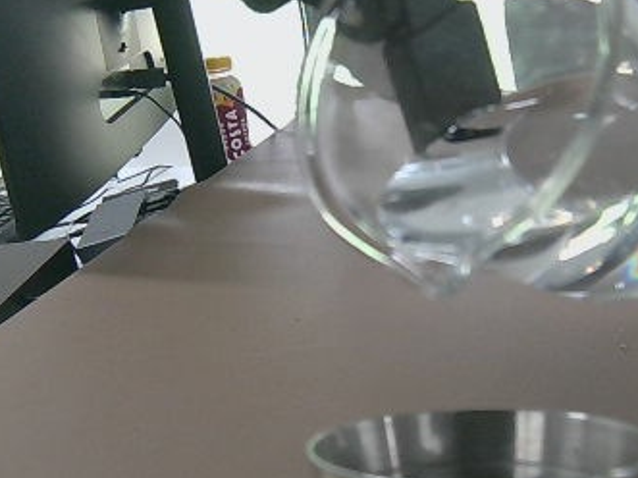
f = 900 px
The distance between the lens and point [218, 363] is 60.2 centimeters.
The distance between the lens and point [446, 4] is 14.3 centimeters.
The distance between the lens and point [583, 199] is 15.2 centimeters.
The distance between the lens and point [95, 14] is 93.9 centimeters.
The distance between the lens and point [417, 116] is 15.7 centimeters.
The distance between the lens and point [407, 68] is 15.1 centimeters.
